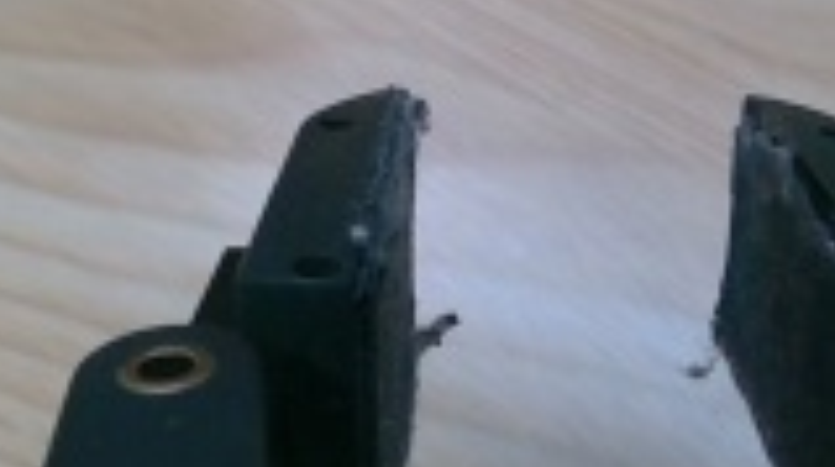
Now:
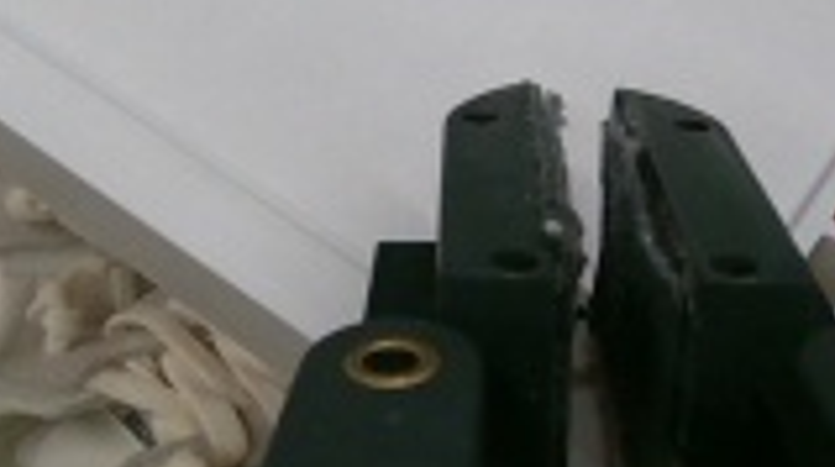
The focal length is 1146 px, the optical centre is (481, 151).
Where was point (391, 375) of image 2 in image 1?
on the gripper
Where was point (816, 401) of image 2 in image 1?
on the gripper
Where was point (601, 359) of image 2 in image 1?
on the gripper
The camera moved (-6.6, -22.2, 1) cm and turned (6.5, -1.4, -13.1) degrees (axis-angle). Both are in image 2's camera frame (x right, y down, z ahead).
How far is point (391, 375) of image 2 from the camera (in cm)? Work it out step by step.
Match in image 1: it moves with the camera, so can't triangulate
Depth: about 6.9 cm
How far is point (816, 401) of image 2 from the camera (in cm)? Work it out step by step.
Match in image 1: it moves with the camera, so can't triangulate
Depth: about 6.7 cm
